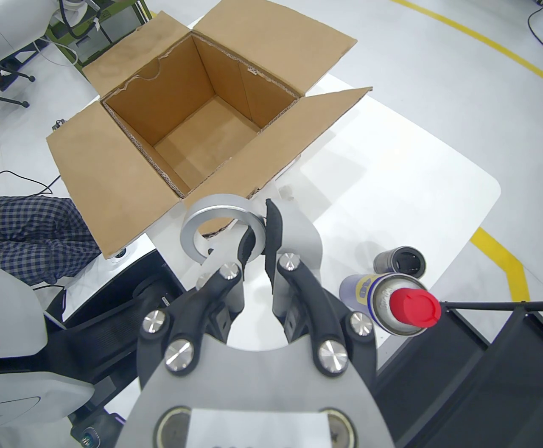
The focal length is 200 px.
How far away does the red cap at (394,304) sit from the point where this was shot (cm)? 18.8
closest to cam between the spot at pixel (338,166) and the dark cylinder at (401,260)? dark cylinder at (401,260)
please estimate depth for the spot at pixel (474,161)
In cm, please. 107.3
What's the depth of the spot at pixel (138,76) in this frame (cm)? 38.2
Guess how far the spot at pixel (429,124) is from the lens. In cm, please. 117.2
